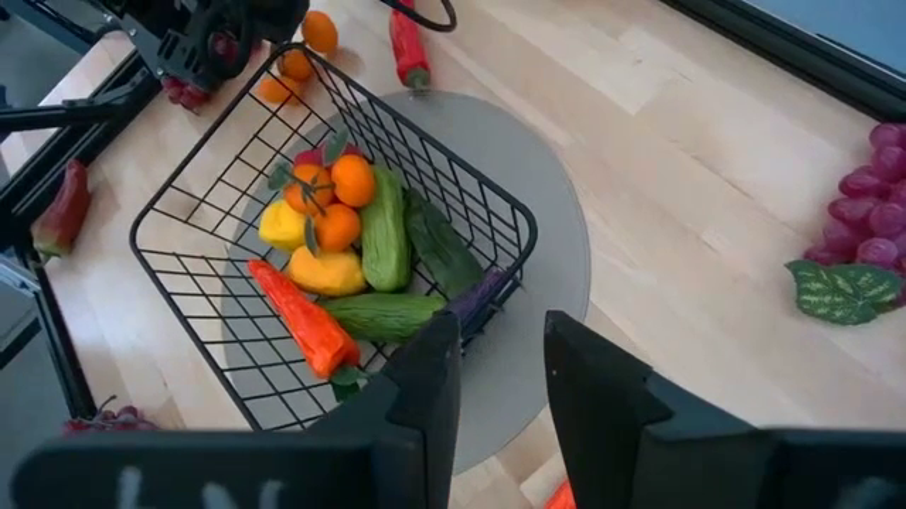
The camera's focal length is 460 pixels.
Q: Could you work out how far sideways the hand has to go to line up with the carrot at (305, 318)? Tell me briefly.
A: 5.2 inches left, roughly.
Q: How far does the arm still need to advance before the fingertips are even with the leaf at (838, 291)? Tell me briefly.
A: 6.7 inches more.
Q: In the wrist view, how should the gripper be shifted to sit in line with the small red pepper at (408, 50)? Tell me briefly.
A: You'd go 2.2 inches left and 3.4 inches up.
Q: Along the viewing direction, how far away is the small red pepper at (408, 50)? Tell me briefly.
A: It's 18.0 inches away.
Q: hmm, the leaf at (838, 291)... left of my hand or right? Tell me briefly.
A: Right for the leaf at (838, 291).
